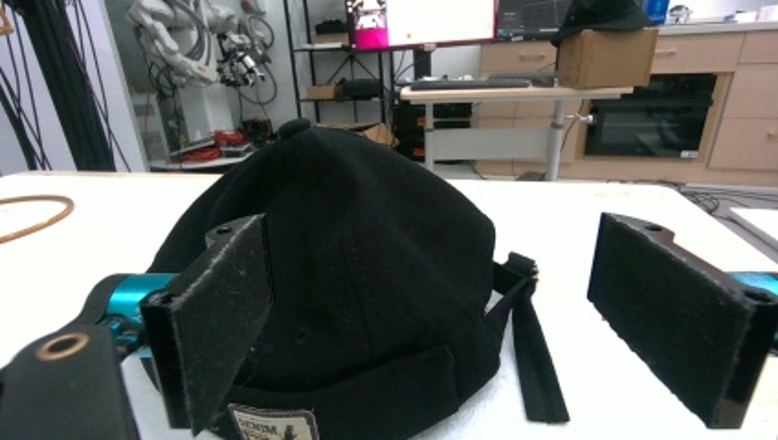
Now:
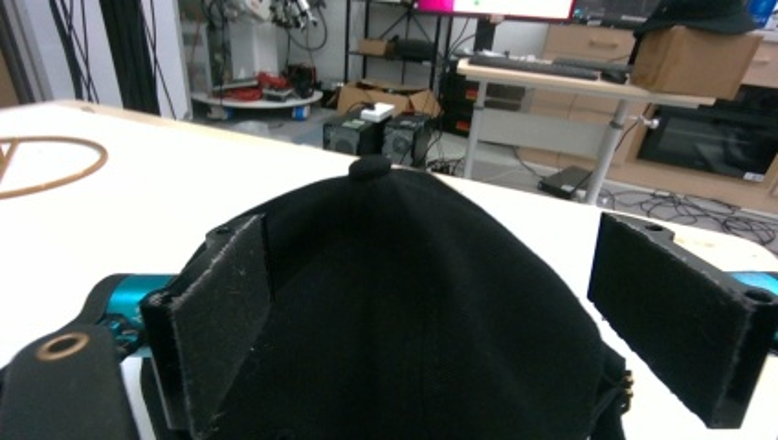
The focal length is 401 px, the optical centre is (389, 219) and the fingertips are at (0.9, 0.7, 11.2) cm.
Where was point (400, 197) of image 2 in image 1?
[317, 139]
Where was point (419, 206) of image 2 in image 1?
[331, 143]
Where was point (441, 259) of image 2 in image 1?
[350, 172]
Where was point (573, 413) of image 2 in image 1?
[472, 273]
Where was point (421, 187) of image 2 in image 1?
[333, 133]
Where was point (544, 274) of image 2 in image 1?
[442, 186]
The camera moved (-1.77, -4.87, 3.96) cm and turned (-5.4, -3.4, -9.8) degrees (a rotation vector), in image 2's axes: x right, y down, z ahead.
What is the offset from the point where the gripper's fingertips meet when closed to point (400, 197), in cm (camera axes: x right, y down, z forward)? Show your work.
Match in image 1: (317, 139)
Lens distortion: small
With the camera's turn undone = (317, 139) rotated by (5.4, 3.4, 9.8) degrees = (358, 90)
Parallax in y = 90 - 197 = -107 px
Pixels from centre = 90 - 219 = -129 px
Depth = (focal length * move down - pixels from centre * move ahead) / parallax = (401 * (-4.87) - (-129) * 3.96) / (-107) = (-1952.87 - (-510.84)) / (-107) = -1442.03 / (-107) = 13.5 cm
Right of the camera = (x - centre x) * depth / focal length = (400 - 389) * 13.5 / 401 = 0.4 cm
Down from the camera = (y - centre y) * depth / focal length = (197 - 219) * 13.5 / 401 = -0.7 cm
Offset = (right, down, depth) - fingertips = (0.4, -0.7, 13.5) - (0.9, 0.7, 11.2) = (-0.5, -1.4, 2.3) cm
Between the fingers? no
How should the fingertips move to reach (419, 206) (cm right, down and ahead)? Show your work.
Match in image 1: (331, 143)
Lens distortion: small
With the camera's turn undone = (331, 143) rotated by (5.4, 3.4, 9.8) degrees = (371, 97)
Parallax in y = 97 - 206 = -109 px
Pixels from centre = 97 - 219 = -122 px
Depth = (focal length * move down - pixels from centre * move ahead) / parallax = (401 * (-4.87) - (-122) * 3.96) / (-109) = (-1952.87 - (-483.12)) / (-109) = -1469.75 / (-109) = 13.5 cm
Right of the camera = (x - centre x) * depth / focal length = (419 - 389) * 13.5 / 401 = 1.0 cm
Down from the camera = (y - centre y) * depth / focal length = (206 - 219) * 13.5 / 401 = -0.4 cm
Offset = (right, down, depth) - fingertips = (1.0, -0.4, 13.5) - (0.9, 0.7, 11.2) = (0.1, -1.1, 2.3) cm
Between the fingers? no
